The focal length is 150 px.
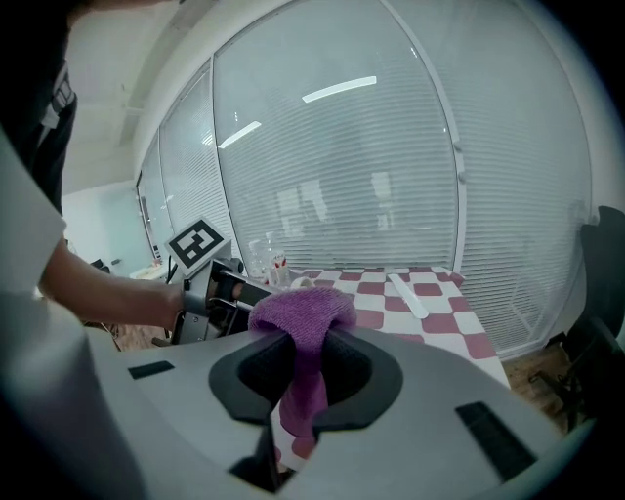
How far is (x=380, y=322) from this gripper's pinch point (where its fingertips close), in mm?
299

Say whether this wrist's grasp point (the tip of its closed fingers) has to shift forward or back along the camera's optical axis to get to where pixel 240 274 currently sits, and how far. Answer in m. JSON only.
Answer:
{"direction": "forward", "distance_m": 0.043}

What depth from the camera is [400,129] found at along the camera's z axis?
1.284 ft

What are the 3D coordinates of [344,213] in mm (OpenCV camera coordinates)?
(135, -138, 578)

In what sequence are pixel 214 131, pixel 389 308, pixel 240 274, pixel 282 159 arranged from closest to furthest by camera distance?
pixel 240 274, pixel 389 308, pixel 282 159, pixel 214 131

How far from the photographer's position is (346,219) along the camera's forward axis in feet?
1.913

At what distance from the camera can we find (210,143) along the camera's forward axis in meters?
0.712

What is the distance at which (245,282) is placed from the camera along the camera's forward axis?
14.6 centimetres

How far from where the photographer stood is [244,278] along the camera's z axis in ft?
0.483

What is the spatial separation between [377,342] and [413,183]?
57.5 centimetres

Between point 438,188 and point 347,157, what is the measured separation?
0.357m

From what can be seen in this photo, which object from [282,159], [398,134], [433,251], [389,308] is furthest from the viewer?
[282,159]

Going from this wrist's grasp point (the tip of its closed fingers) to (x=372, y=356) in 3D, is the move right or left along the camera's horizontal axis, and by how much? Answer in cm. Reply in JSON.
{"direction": "right", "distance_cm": 3.6}

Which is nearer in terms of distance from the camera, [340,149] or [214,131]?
[340,149]

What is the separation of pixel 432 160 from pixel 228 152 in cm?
97.5

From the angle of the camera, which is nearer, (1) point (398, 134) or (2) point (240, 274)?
(2) point (240, 274)

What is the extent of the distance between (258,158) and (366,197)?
54.3 cm

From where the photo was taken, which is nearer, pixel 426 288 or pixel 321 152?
pixel 426 288

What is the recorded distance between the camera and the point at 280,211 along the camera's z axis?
27.11 inches

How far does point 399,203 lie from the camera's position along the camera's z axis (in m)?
0.483

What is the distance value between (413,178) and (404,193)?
0.065 meters

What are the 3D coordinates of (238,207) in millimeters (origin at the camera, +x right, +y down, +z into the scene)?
(-413, -230, 784)

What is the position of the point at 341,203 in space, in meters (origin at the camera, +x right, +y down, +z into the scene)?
(0.122, -0.176, 0.570)

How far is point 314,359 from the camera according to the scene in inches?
3.26

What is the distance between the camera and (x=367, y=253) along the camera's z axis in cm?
59.0

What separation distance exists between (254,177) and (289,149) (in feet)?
0.767

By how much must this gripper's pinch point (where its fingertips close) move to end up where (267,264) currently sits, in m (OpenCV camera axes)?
(-0.101, -0.012, 0.251)
